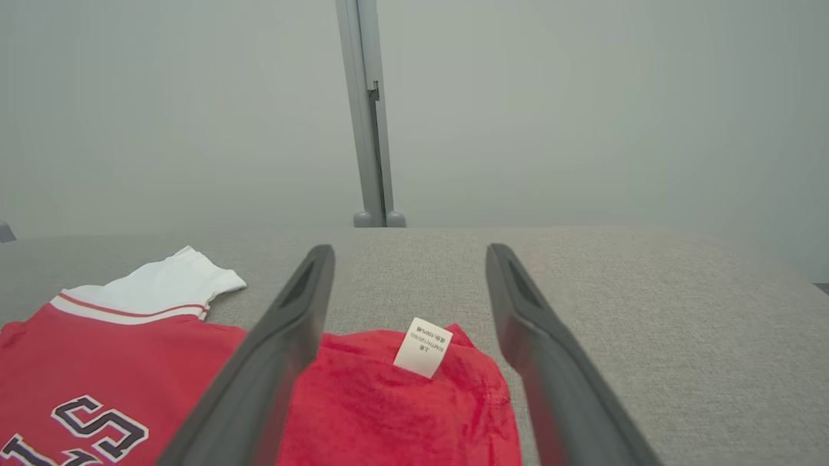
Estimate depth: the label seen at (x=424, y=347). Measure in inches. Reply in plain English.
Measured from the camera, the label seen at (x=424, y=347) is 8.8 in away.
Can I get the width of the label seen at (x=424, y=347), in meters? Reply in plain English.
A gripper closing on the label seen at (x=424, y=347) needs an opening of about 0.026 m.
